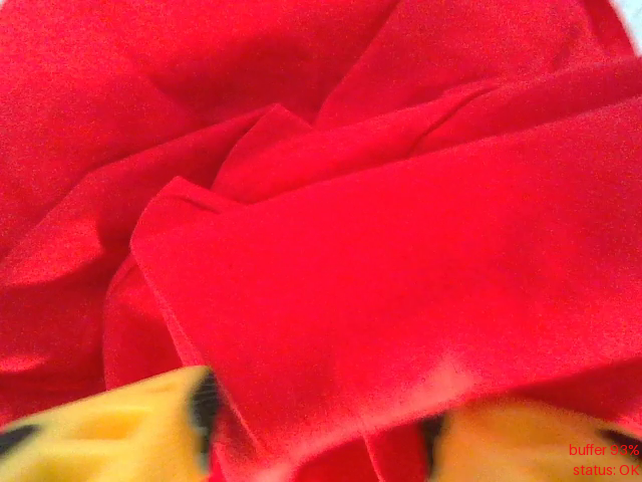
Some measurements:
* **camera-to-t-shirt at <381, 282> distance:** 3.9 inches.
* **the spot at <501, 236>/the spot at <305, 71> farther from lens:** The spot at <305, 71>.
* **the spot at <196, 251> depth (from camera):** 4.6 inches.
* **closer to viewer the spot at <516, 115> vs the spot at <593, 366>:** The spot at <593, 366>.
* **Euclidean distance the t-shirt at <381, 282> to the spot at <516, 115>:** 4.2 inches.
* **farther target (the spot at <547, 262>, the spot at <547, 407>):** The spot at <547, 262>.
